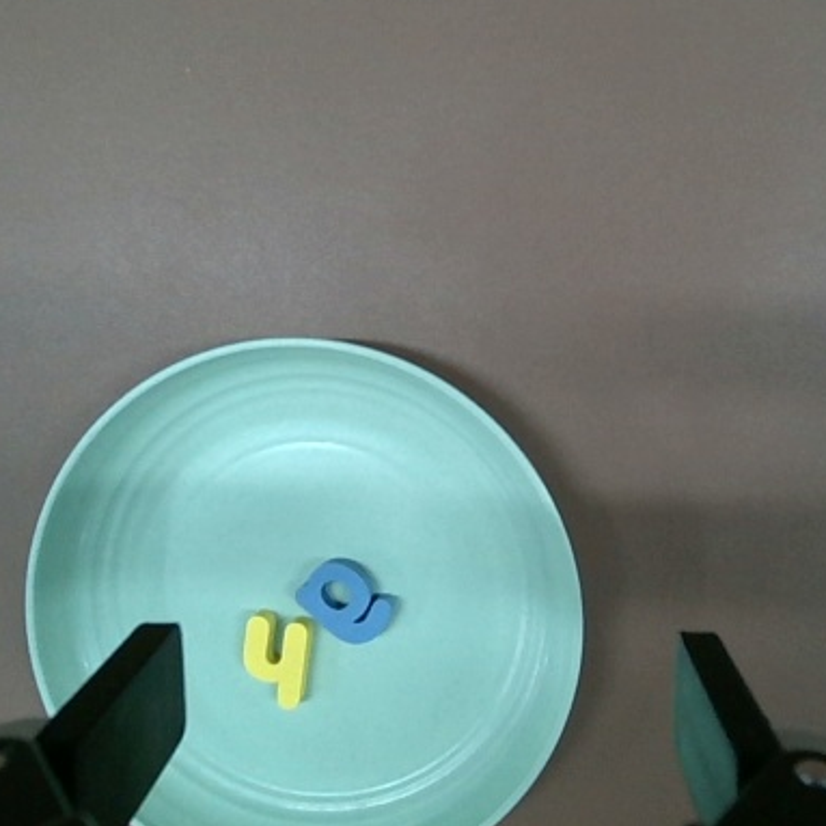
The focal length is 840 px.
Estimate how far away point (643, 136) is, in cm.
30.3
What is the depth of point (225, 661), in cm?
31.8
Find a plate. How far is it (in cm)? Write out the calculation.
Pixel: (264, 460)
Opposite edges: (26, 601), (581, 601)
Span in pixels = 581 − 26 = 555 px
Actual span ≈ 19.9 cm
Distance from the camera = focal length × actual span ÷ span in pixels = 840 × 19.9 ÷ 555 = 30.1 cm
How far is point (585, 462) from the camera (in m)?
0.310
